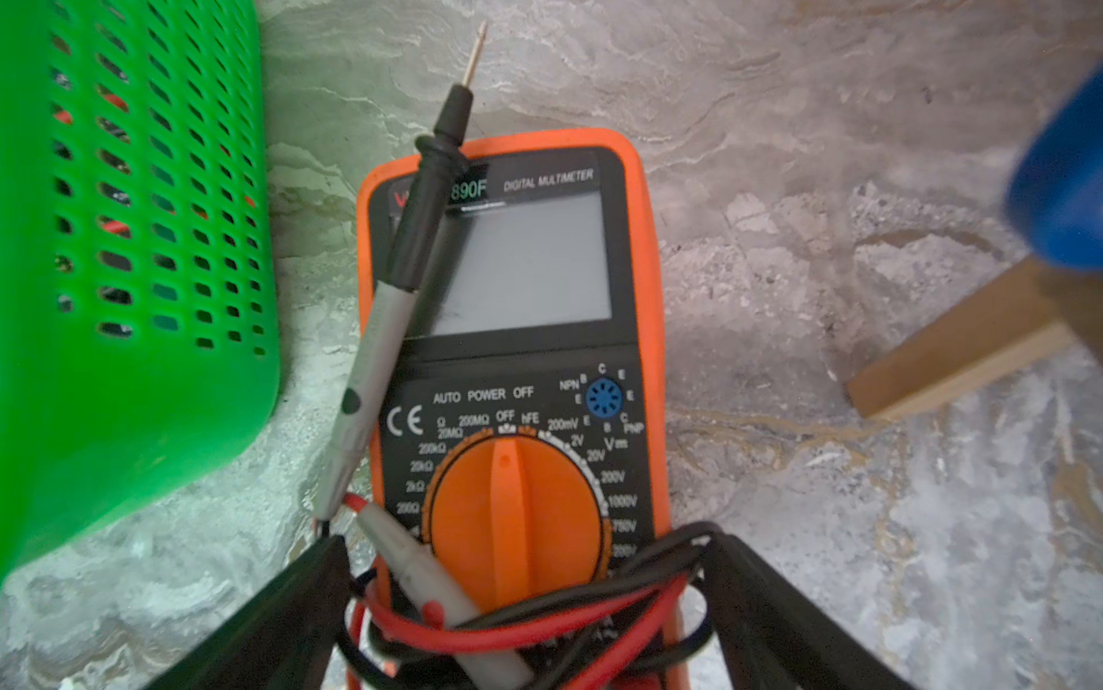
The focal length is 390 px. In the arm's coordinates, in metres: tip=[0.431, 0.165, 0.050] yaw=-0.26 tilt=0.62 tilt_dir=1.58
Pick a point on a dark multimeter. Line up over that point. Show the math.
Dark multimeter: pixel (519, 444)
Spot straight below the gripper: (531, 560)
Offset right in the picture ≈ -0.002 m
Offset up in the picture ≈ 0.027 m
Picture right, in the arm's axes = (cos(yaw), sin(yaw)) = (cos(-0.26), sin(-0.26)) = (0.966, -0.257)
Picture up, in the arm's axes = (-sin(yaw), cos(yaw)) = (0.257, 0.966)
Move = offset right * picture right + offset up * picture up = -0.002 * (0.966, -0.257) + 0.027 * (0.257, 0.966) = (0.005, 0.027) m
Goal = tip + move = (0.431, 0.165) + (0.005, 0.027) = (0.436, 0.192) m
Distance to move = sqrt(0.005^2 + 0.027^2) = 0.027 m
Already lined up (within 0.02 m)? 0.027 >= 0.02, so no
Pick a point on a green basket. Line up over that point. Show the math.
Green basket: pixel (139, 346)
Spot straight below the gripper: (531, 560)
Offset right in the picture ≈ -0.095 m
Offset up in the picture ≈ 0.048 m
Picture right, in the arm's axes = (cos(yaw), sin(yaw)) = (cos(-0.26), sin(-0.26)) = (0.966, -0.257)
Picture up, in the arm's axes = (-sin(yaw), cos(yaw)) = (0.257, 0.966)
Move = offset right * picture right + offset up * picture up = -0.095 * (0.966, -0.257) + 0.048 * (0.257, 0.966) = (-0.079, 0.071) m
Goal = tip + move = (0.431, 0.165) + (-0.079, 0.071) = (0.352, 0.236) m
Distance to move = sqrt((-0.079)^2 + 0.071^2) = 0.106 m
Already lined up (within 0.02 m)? 0.106 >= 0.02, so no
